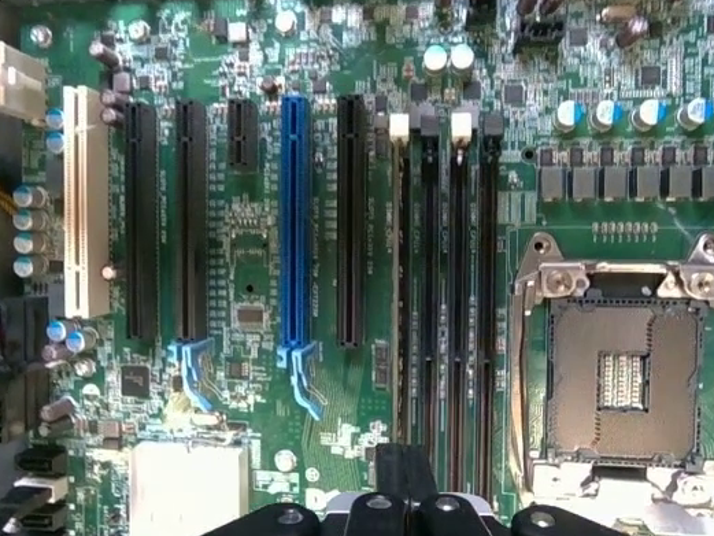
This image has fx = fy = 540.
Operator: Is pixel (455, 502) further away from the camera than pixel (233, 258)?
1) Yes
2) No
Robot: 2
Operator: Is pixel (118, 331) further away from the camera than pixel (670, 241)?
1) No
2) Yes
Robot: 2
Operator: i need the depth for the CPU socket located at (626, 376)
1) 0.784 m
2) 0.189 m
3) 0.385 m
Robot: 2
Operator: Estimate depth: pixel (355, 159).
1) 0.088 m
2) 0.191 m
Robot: 2
